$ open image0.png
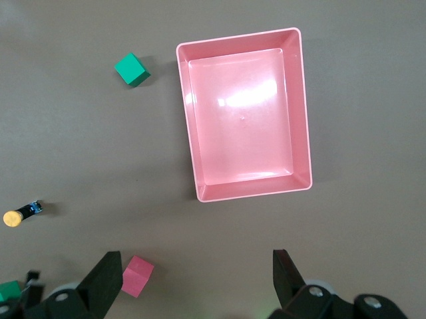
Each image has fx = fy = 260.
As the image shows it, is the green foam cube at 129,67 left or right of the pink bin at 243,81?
left

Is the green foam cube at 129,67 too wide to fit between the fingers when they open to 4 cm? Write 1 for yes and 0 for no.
1

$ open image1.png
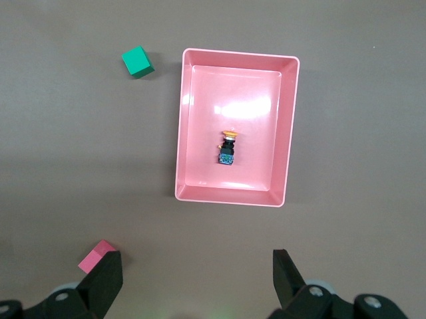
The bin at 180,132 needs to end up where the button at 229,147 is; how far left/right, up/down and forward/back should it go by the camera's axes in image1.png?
11.0 cm to the right, 2.9 cm down and 5.3 cm forward

